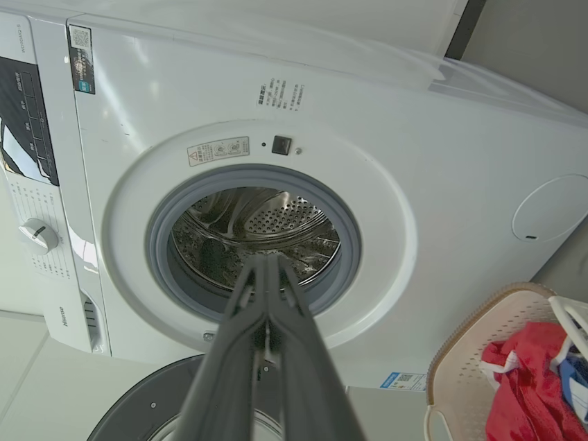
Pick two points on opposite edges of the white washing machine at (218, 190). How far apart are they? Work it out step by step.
Actual size ~ 80.6 cm
Edges: (3, 167), (573, 228)
Apparent size = sqrt((573 - 3)**2 + (228 - 167)**2) = 573 px
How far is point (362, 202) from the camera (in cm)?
47.8
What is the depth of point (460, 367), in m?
0.58
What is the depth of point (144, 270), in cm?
56.7
